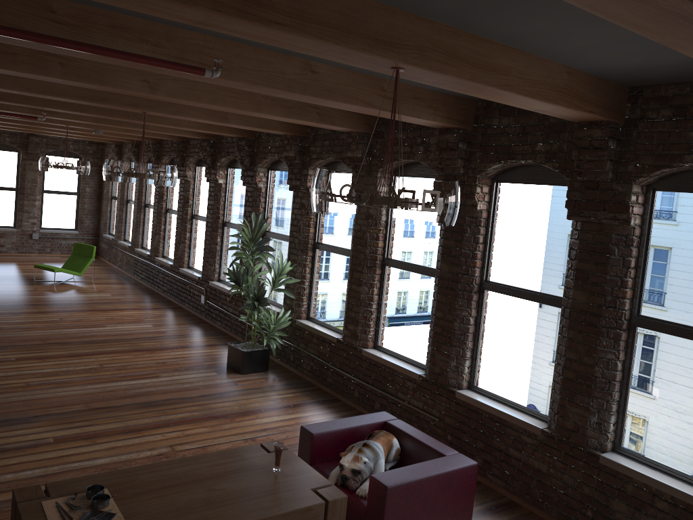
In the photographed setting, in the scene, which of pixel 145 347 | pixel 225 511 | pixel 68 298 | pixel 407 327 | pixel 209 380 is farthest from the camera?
pixel 68 298

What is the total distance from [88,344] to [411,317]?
4733mm

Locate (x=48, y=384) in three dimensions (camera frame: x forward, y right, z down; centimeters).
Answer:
(668, -332, 169)

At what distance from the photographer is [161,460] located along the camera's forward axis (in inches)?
203

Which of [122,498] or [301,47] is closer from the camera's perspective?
[301,47]

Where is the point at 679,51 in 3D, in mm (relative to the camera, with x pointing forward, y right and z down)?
(2397, 1332, -724)

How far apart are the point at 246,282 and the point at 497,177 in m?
3.89

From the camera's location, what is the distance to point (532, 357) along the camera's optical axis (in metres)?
5.17

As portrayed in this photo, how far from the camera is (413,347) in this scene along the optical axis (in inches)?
252

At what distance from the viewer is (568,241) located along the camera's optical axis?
16.2ft

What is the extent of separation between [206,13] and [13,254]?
1540 centimetres

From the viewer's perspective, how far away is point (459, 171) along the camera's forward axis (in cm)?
554

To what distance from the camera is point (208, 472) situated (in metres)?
3.87

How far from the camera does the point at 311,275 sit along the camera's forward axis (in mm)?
8035

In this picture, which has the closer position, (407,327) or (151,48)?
(151,48)

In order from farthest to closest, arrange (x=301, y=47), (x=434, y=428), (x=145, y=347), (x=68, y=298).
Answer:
(x=68, y=298) → (x=145, y=347) → (x=434, y=428) → (x=301, y=47)

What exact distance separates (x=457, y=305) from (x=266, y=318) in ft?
9.96

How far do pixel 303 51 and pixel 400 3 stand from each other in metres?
0.54

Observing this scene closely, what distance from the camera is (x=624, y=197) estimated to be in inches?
171

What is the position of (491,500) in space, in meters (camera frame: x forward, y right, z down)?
(5.01, 1.21, 2.24)

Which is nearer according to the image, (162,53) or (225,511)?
(225,511)

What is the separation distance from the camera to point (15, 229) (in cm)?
1556

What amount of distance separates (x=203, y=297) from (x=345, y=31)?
27.0 ft
